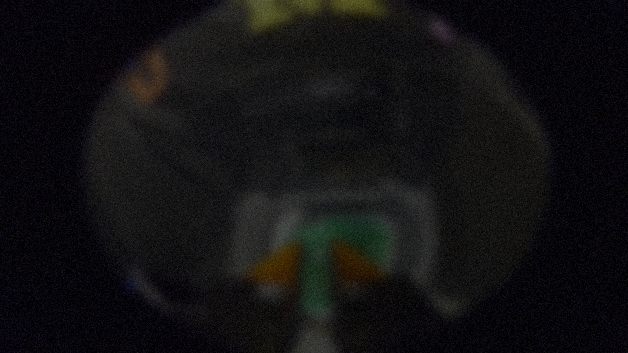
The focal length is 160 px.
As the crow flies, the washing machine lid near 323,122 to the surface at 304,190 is 6 in.
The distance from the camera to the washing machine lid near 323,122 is 7 in.
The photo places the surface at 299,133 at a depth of 7 in.
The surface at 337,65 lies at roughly 4 in from the camera.
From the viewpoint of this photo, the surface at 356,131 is 7 in away.
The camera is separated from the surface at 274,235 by 12 in.
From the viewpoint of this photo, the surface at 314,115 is 6 in away.
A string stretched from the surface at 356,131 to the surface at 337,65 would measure 4 in.
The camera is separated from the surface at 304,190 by 11 in.
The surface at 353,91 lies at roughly 5 in from the camera.
